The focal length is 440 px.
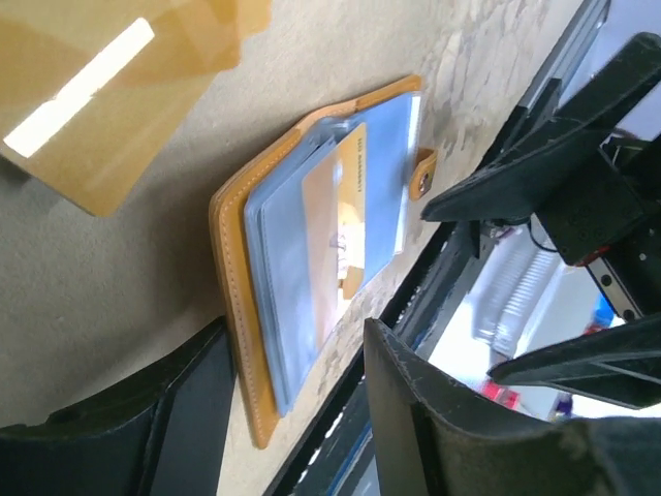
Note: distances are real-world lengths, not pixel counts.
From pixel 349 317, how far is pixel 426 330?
139mm

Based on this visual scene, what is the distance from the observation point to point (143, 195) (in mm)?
122

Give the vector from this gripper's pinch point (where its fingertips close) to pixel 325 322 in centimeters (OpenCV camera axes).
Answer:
(0.8, 0.6, 4.2)

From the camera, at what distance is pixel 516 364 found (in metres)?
0.18

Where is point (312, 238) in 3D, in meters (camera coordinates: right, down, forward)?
(-0.007, -0.003, 0.160)

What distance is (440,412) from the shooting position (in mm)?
72

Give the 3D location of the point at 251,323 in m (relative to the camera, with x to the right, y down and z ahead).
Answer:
(-0.025, 0.024, 0.138)

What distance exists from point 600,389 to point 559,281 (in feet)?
2.17

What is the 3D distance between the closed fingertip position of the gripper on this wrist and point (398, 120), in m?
0.11

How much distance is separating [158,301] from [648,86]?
21.4 cm

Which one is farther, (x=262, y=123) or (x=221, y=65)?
(x=262, y=123)

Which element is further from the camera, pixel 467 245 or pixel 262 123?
pixel 467 245

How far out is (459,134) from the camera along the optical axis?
30.5 cm

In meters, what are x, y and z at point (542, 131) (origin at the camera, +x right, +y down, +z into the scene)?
(0.099, -0.054, 0.209)

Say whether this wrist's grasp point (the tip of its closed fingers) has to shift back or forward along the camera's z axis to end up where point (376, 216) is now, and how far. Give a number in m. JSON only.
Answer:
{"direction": "forward", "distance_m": 0.069}

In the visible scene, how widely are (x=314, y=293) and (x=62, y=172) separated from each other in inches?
4.10

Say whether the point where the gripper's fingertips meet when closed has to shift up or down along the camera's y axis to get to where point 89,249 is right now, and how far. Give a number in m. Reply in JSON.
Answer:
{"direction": "up", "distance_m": 0.025}

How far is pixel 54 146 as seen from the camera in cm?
8.1

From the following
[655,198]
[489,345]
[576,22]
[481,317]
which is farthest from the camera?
[489,345]

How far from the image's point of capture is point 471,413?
71mm

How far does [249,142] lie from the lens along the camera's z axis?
148 mm

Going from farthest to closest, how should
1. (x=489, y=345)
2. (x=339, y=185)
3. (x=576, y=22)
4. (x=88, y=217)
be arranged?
1. (x=489, y=345)
2. (x=576, y=22)
3. (x=339, y=185)
4. (x=88, y=217)

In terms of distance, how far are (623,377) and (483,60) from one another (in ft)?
0.69

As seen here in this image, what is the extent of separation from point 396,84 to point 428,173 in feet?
0.21

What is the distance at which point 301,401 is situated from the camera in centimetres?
24.8

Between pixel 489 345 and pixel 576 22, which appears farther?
pixel 489 345

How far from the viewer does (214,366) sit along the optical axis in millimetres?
103
